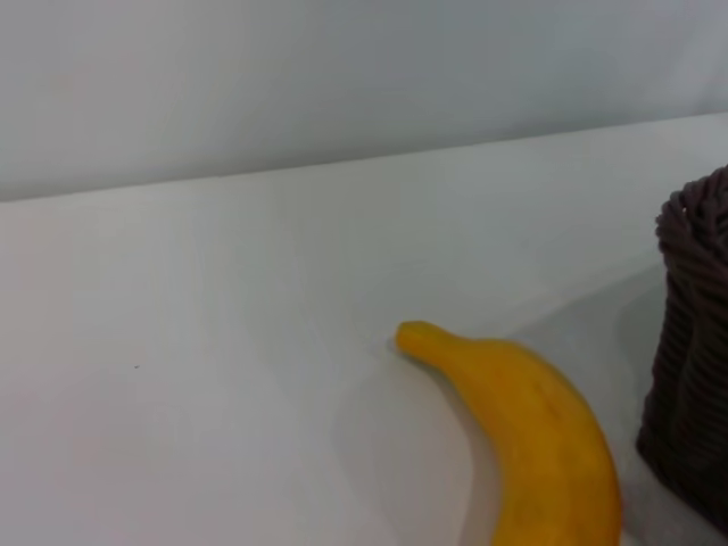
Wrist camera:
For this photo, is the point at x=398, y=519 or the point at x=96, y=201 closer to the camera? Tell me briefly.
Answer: The point at x=398, y=519, I think.
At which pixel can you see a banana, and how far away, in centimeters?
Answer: x=535, y=437, 23.3 centimetres
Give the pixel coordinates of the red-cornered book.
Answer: The camera can't see the red-cornered book from here.
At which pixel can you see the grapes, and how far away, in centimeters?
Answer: I can't see the grapes here.
